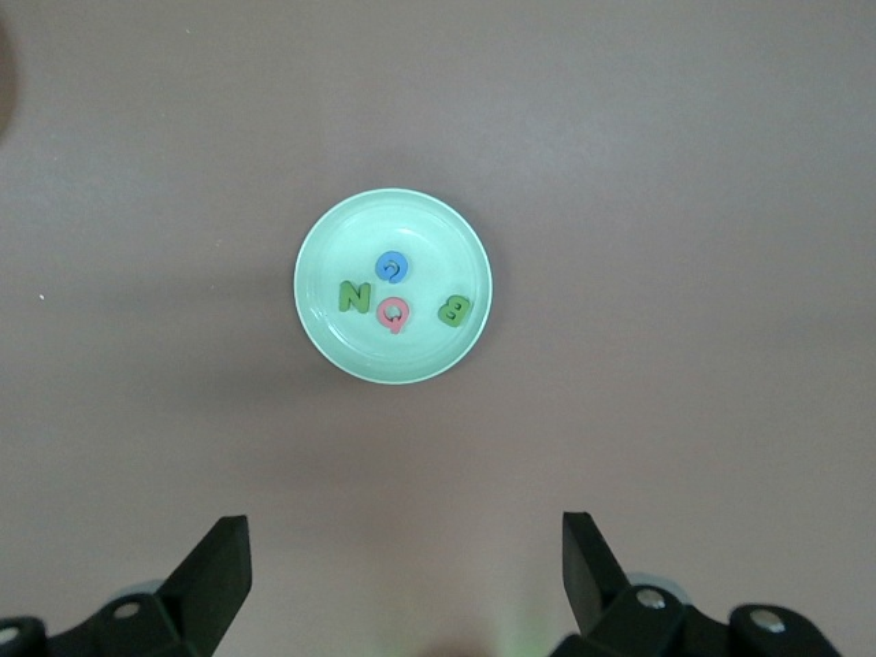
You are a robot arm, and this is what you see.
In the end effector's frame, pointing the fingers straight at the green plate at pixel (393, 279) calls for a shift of 3.4 centimeters to the left and 6.7 centimeters up.
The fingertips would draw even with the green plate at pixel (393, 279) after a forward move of 39.5 centimeters.
